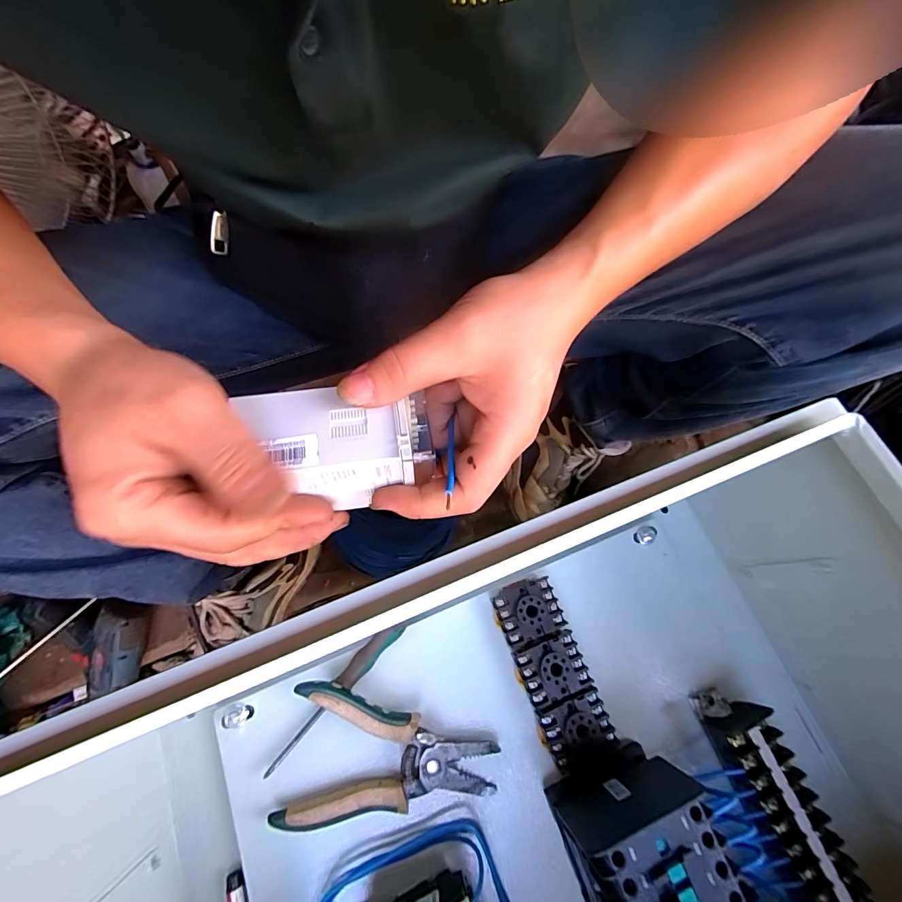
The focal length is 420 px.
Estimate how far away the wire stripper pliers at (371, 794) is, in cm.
30.3
